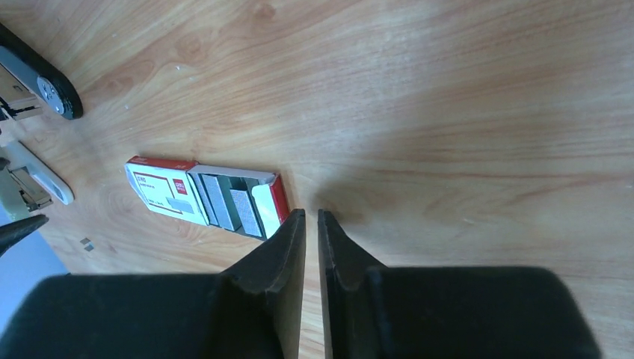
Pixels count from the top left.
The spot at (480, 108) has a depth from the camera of 93 mm.
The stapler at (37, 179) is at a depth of 351 mm.
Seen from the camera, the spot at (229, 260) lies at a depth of 227 mm.
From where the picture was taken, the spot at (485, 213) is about 108 mm away.
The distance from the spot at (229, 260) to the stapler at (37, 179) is 280 mm.
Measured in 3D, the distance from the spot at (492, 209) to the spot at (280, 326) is 80 mm.
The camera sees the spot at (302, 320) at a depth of 211 mm.
